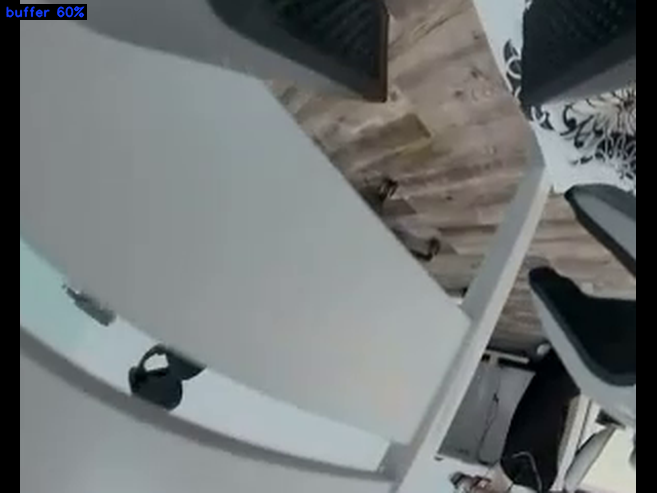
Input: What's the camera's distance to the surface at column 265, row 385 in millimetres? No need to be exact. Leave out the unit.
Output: 149
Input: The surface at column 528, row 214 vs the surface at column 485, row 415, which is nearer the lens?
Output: surface at column 528, row 214
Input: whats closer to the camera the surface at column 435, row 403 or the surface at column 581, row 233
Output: surface at column 435, row 403
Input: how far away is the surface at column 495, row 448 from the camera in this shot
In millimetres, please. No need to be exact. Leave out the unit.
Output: 1792
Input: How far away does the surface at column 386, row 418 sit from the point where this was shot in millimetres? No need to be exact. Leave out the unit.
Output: 184
